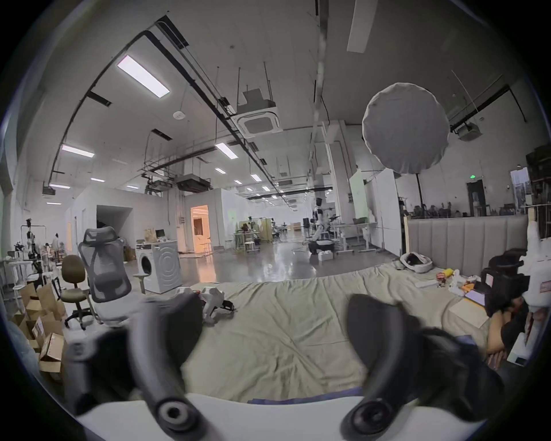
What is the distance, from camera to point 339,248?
4.464m

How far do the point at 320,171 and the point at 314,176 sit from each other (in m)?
0.442

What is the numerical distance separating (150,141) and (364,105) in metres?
8.878

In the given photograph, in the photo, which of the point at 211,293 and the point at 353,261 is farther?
the point at 353,261

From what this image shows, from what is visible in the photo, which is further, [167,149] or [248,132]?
[167,149]

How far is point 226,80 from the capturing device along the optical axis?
3.426m

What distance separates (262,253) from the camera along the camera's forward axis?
19.074ft

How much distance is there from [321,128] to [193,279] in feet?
24.231

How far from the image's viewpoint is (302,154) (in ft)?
27.234

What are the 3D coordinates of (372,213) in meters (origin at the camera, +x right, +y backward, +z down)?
(2.567, -3.850, -0.204)

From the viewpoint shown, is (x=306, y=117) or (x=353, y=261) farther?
(x=306, y=117)

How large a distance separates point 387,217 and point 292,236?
193.98 inches

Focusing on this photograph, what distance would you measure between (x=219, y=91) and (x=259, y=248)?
6.016m

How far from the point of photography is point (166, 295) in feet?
6.594

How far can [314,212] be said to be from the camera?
4528 mm

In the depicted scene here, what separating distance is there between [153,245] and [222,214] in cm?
534.6

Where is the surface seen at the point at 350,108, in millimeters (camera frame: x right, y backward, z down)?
(2946, -4934, -4420)

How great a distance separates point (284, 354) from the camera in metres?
0.438

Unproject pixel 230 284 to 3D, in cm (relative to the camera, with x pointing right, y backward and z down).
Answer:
(-36.9, -125.5, 52.6)

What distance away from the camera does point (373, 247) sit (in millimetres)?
3901

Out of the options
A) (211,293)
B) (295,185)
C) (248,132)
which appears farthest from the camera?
(295,185)

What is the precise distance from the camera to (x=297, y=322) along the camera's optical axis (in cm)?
63.7

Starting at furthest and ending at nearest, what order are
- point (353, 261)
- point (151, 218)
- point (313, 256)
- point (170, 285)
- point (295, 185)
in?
1. point (295, 185)
2. point (151, 218)
3. point (313, 256)
4. point (353, 261)
5. point (170, 285)
